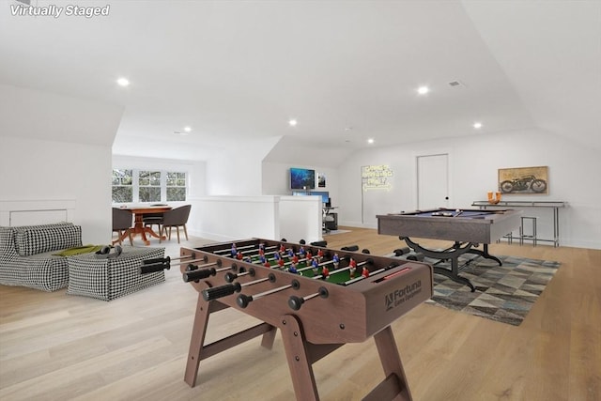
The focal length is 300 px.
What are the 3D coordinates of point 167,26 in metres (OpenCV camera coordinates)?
(-1.06, -1.38, 2.39)

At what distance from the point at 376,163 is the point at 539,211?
3888mm

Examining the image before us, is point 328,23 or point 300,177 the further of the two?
point 300,177

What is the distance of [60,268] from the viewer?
130 inches

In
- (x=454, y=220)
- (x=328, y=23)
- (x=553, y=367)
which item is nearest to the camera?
(x=553, y=367)

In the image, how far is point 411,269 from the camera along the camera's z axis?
1283 mm

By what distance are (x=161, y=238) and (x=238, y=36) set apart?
5442mm

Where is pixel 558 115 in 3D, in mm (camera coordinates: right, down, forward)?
(3685, -1208, 4301)

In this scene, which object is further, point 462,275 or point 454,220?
point 462,275

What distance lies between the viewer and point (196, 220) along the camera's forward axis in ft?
24.8

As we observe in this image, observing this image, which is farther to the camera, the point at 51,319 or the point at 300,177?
the point at 300,177

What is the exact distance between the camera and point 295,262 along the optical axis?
1658mm

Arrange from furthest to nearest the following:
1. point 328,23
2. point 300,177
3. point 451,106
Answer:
point 300,177 → point 451,106 → point 328,23

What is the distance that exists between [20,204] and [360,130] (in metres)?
5.76

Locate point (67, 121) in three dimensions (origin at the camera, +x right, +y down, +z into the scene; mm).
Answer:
(-3360, -1136, 4332)

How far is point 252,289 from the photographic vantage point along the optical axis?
1413 mm

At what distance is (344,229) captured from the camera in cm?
852

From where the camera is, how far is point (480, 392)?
1555 mm

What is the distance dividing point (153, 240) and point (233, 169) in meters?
2.75

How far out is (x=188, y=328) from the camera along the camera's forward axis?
233cm

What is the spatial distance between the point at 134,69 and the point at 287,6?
199cm

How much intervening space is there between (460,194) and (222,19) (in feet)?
21.5

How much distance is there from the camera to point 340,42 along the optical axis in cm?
266
